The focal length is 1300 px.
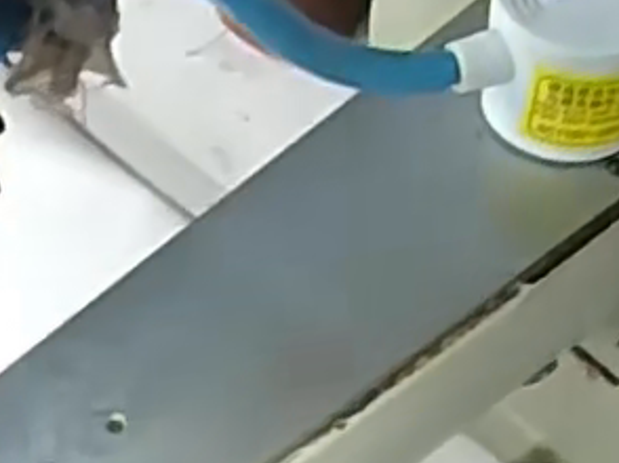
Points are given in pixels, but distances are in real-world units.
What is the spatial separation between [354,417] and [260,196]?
0.051m

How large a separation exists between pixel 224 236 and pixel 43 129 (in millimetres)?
242

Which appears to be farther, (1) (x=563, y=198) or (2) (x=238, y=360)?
(1) (x=563, y=198)

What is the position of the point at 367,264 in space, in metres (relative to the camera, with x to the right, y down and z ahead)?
(0.011, 0.006, 0.253)

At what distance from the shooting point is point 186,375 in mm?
236

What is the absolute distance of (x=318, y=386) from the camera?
0.237m

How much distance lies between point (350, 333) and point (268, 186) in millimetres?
37

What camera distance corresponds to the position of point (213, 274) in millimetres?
249

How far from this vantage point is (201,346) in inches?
9.45

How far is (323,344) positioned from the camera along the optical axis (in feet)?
0.793

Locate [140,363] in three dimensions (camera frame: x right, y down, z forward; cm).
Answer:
(-3.1, 2.4, 23.8)

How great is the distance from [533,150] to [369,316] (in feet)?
0.181

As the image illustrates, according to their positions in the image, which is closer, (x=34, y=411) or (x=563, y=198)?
(x=34, y=411)

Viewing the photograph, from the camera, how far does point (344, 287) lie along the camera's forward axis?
24.9 cm

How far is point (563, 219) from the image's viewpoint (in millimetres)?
261

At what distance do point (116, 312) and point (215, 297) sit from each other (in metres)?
0.019

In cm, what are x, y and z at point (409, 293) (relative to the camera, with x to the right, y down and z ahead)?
(1.9, 1.2, 25.0)

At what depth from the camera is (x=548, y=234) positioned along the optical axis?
0.259 meters

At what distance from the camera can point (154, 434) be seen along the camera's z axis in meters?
0.229

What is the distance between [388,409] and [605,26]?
8.4 cm
